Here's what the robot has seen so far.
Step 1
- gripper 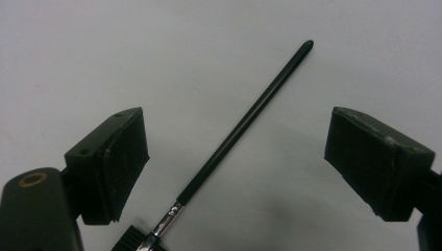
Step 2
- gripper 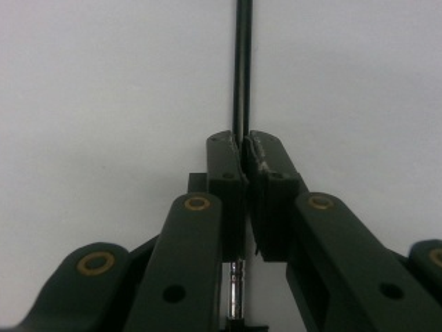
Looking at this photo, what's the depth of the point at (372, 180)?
4.3 inches.
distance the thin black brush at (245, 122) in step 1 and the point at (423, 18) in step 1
4.7 inches.
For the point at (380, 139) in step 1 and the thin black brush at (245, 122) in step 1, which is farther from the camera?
The thin black brush at (245, 122) in step 1.
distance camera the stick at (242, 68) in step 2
4.4 inches.
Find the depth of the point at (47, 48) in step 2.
4.4 inches.
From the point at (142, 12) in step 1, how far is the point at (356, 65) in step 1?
5.2 inches.
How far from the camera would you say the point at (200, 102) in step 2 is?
4.4 inches.
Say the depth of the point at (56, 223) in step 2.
4.3 inches.
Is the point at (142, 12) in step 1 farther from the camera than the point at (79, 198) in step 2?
Yes.
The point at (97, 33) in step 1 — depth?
5.4 inches.
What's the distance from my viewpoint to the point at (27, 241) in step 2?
4.3 inches.
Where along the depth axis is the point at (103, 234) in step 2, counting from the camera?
4.3 inches.
